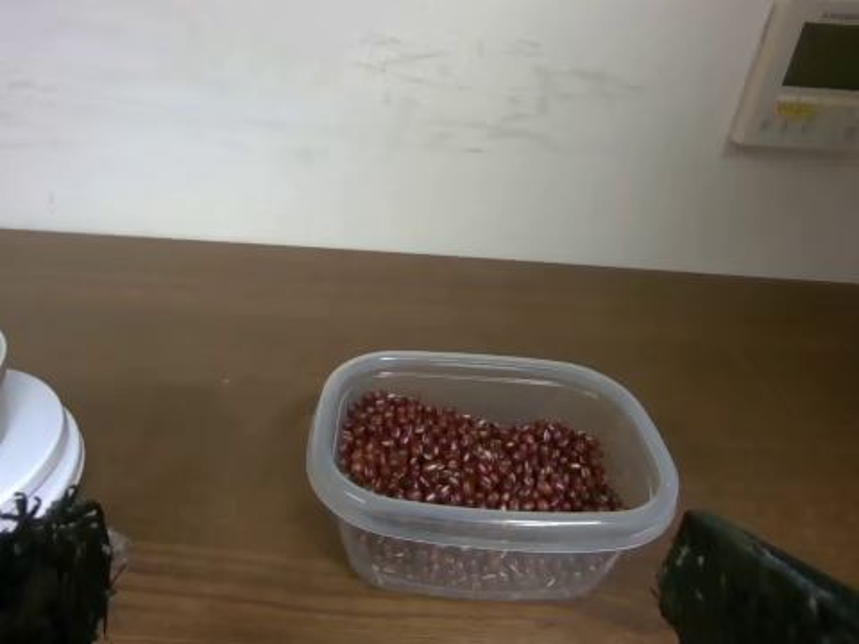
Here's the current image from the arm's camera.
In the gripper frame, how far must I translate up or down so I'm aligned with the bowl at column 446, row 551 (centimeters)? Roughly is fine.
12 cm down
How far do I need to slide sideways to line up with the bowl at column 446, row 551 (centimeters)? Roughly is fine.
2 cm right
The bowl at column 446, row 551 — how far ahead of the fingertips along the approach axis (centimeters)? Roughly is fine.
11 cm
